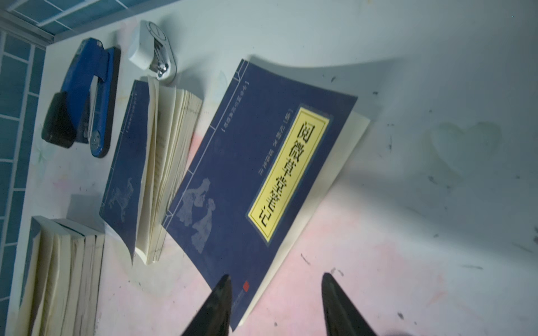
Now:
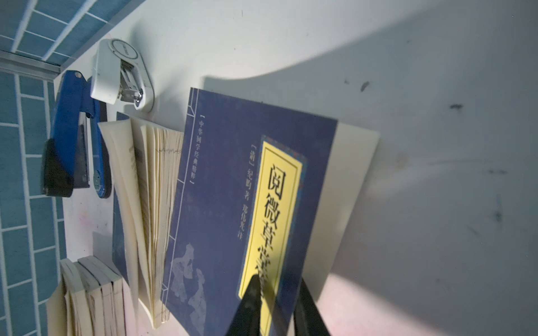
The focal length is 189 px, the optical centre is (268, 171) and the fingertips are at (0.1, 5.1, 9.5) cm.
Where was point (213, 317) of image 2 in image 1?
[216, 236]
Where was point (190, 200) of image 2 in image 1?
[217, 143]
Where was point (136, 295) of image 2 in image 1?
[135, 228]
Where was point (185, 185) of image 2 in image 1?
[216, 131]
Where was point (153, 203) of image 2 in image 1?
[170, 148]
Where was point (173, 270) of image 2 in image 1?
[183, 199]
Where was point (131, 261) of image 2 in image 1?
[142, 190]
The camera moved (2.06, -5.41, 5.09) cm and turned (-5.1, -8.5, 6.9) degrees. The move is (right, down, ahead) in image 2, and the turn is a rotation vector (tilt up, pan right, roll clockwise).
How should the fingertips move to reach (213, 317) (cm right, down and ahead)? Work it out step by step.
In image 1: (216, 236)
Lens distortion: small
With the camera's turn undone = (216, 236) rotated by (5.1, 8.5, -6.9) degrees = (253, 220)
Disparity in y = 220 - 317 = -97 px
Pixels from centre = 220 - 171 = 49 px
Depth = (focal length * move down - pixels from centre * move ahead) / disparity = (189 * (-5.41) - 49 * 5.09) / (-97) = (-1022.49 - 249.41) / (-97) = -1271.9 / (-97) = 13.1 cm
Right of the camera: about -3.8 cm
Down from the camera: about 9.5 cm
Offset = (right, down, depth) - fingertips = (-3.8, 9.5, 13.1) - (0.1, 5.1, 9.5) = (-3.9, 4.4, 3.6) cm
Would the fingertips close on that exact spot? no
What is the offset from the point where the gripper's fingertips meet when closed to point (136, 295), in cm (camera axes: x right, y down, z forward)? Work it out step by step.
In image 1: (135, 228)
Lens distortion: small
With the camera's turn undone = (135, 228) rotated by (5.1, 8.5, -6.9) degrees = (182, 218)
Disparity in y = 218 - 295 = -77 px
Pixels from centre = 218 - 171 = 47 px
Depth = (focal length * move down - pixels from centre * move ahead) / disparity = (189 * (-5.41) - 47 * 5.09) / (-77) = (-1022.49 - 239.23) / (-77) = -1261.72 / (-77) = 16.4 cm
Right of the camera: about -11.6 cm
Down from the camera: about 10.1 cm
Offset = (right, down, depth) - fingertips = (-11.6, 10.1, 16.4) - (0.1, 5.1, 9.5) = (-11.7, 5.0, 6.9) cm
Would the fingertips close on that exact spot? no
